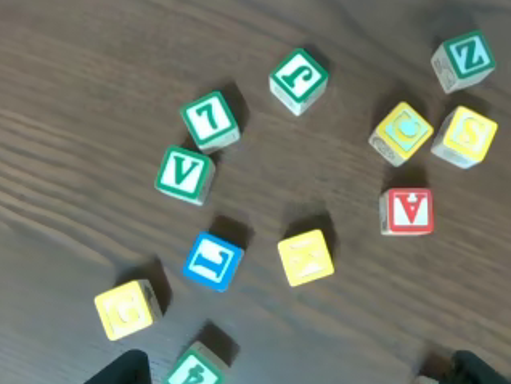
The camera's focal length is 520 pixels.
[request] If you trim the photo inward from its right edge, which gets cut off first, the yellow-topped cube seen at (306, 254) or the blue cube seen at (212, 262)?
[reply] the yellow-topped cube
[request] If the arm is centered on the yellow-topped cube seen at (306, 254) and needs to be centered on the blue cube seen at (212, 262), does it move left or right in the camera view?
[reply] left
